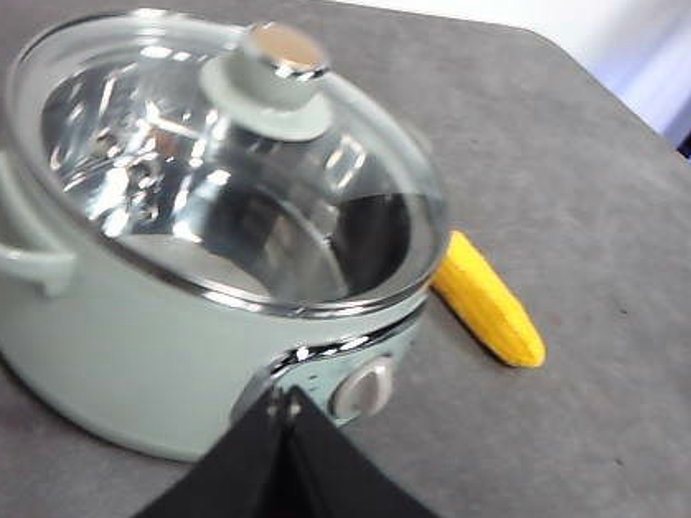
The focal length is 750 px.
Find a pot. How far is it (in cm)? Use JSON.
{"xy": [155, 342], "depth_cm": 31.8}
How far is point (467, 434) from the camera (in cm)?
49.2
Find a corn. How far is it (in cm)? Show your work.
Pixel: (490, 301)
Edges: (465, 326), (509, 287)
Apparent span = sqrt((509 - 465)^2 + (326 - 287)^2) = 59 px
Real span: about 4.3 cm
Distance = focal length * real span / apparent span = 750 * 4.3 / 59 = 54.7 cm
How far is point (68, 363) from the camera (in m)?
0.345
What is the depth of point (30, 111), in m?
0.346
